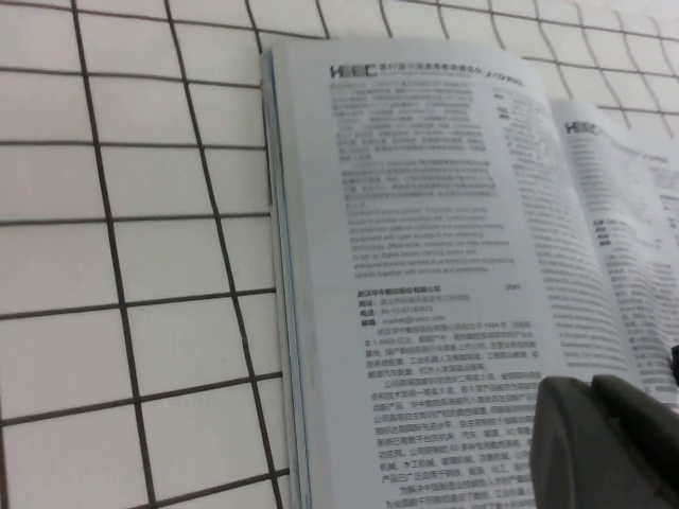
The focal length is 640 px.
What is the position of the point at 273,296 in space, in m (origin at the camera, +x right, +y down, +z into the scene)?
(-0.033, 0.018, 0.339)

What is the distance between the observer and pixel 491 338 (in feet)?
1.11

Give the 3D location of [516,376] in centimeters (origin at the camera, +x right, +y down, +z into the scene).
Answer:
(9.4, 5.9, 33.4)

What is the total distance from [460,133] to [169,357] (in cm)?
21.8

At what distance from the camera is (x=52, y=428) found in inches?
10.58

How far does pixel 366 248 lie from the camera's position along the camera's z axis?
0.34 meters

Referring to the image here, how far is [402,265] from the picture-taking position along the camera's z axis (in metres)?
0.34

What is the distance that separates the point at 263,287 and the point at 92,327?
0.09 metres

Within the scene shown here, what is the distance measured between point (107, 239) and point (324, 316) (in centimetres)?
11.3

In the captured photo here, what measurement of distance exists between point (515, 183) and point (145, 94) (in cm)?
22.3

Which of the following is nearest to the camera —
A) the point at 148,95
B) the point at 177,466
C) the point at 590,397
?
the point at 590,397

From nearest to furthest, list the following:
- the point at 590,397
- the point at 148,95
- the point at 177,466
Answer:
the point at 590,397, the point at 177,466, the point at 148,95

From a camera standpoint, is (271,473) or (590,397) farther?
(271,473)

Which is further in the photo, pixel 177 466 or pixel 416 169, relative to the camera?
pixel 416 169

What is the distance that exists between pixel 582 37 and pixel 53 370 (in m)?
0.48

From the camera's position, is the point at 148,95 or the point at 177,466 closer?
the point at 177,466

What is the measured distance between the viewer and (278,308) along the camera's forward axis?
0.33 m

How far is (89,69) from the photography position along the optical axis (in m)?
0.36

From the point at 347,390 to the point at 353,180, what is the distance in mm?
122

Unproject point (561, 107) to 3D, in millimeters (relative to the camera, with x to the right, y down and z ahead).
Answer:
(166, -114, 474)

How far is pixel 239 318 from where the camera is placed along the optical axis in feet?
1.06

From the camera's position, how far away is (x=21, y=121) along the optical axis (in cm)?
32.6

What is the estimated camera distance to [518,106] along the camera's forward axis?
16.40 inches
